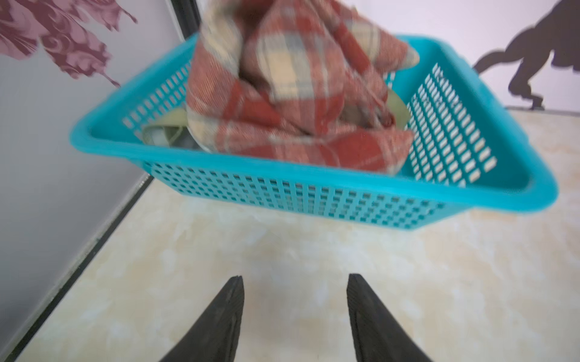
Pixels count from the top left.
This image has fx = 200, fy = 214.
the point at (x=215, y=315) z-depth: 0.067 m.
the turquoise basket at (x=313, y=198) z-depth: 0.179 m.
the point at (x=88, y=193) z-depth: 0.257 m.
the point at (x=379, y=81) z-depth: 0.222 m.
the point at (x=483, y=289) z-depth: 0.181 m.
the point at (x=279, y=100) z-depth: 0.171 m.
